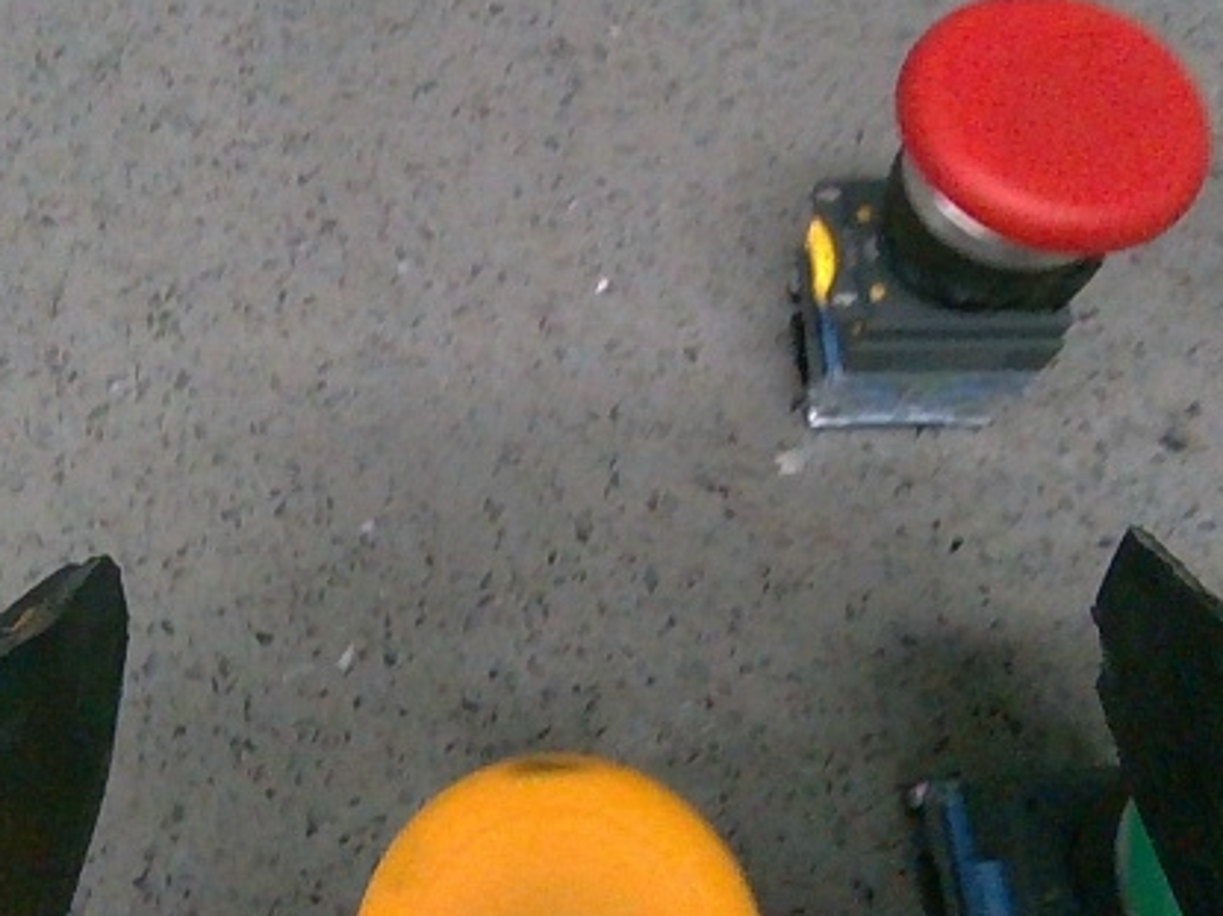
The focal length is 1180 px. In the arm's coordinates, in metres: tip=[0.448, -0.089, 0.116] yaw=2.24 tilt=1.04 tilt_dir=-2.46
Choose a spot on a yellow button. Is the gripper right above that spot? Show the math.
Yellow button: pixel (558, 896)
Spot straight below the gripper: (537, 767)
Gap right in the picture ≈ -0.002 m
Gap up in the picture ≈ -0.023 m
Picture right, in the arm's axes = (cos(yaw), sin(yaw)) = (cos(2.24), sin(2.24)) = (-0.620, 0.784)
Picture up, in the arm's axes = (-sin(yaw), cos(yaw)) = (-0.784, -0.620)
Move = gap right × picture right + gap up × picture up = -0.002 × (-0.620, 0.784) + (-0.023) × (-0.784, -0.620) = (0.019, 0.013) m
New position = tip + move = (0.448, -0.089) + (0.019, 0.013) = (0.467, -0.076) m
Length of the move = √(0.019² + 0.013²) = 0.023 m
Lined up (within 0.02 m)? 0.023 ≥ 0.02, so no
